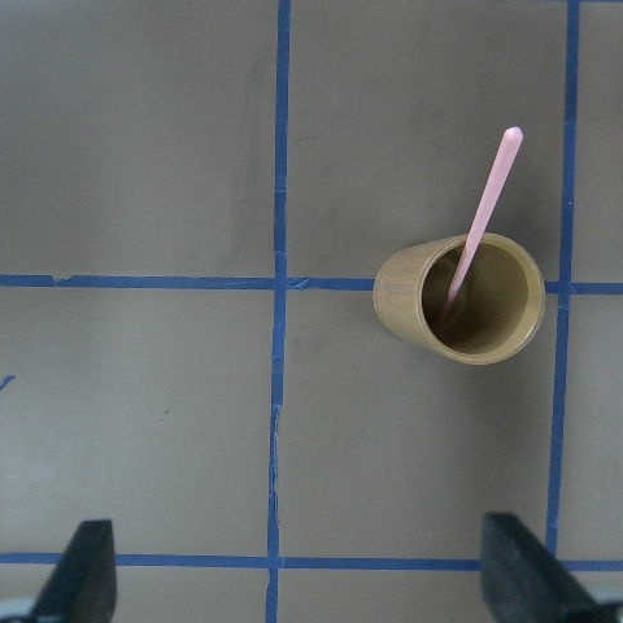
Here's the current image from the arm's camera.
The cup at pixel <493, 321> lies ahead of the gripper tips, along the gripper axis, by 27.3 cm.
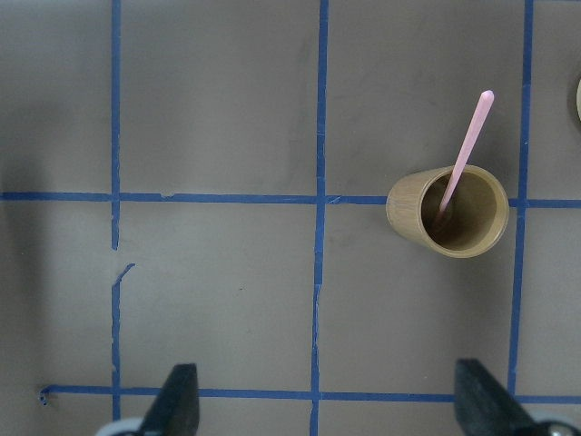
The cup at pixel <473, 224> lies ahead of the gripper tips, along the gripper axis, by 26.8 cm.
